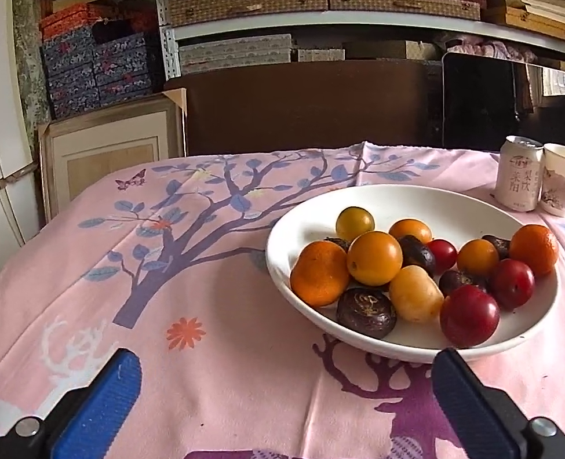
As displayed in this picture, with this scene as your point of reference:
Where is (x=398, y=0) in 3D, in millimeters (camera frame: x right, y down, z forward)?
(374, -753, 947)

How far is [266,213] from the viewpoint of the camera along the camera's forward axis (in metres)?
0.429

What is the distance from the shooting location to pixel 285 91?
3.650ft

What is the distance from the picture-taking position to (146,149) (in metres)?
1.149

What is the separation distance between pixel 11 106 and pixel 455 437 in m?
1.570

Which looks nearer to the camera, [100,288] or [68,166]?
[100,288]

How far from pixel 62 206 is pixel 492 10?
69.41 inches

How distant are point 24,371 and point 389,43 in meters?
1.300

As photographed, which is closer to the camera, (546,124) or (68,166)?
(546,124)

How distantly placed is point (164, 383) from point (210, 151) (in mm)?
1055

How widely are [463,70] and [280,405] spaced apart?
1.116 metres

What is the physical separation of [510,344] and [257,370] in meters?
0.162

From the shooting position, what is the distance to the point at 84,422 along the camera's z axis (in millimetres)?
69

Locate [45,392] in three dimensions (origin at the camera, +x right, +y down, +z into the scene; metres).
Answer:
(-0.174, 0.115, 0.198)

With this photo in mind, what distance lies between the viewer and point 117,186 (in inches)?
22.12

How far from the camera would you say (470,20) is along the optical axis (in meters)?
0.948

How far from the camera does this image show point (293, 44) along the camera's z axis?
1.135 m

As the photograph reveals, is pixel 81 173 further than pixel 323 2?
Yes

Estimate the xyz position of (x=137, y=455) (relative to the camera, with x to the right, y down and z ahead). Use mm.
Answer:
(-86, 130, 165)

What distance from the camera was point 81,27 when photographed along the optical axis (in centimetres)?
110.1

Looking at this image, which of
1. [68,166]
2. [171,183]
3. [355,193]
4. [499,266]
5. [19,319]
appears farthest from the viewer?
[68,166]

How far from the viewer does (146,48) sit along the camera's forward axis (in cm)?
114.1

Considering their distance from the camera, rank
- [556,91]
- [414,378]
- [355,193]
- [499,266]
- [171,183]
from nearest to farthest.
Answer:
[414,378]
[499,266]
[355,193]
[171,183]
[556,91]
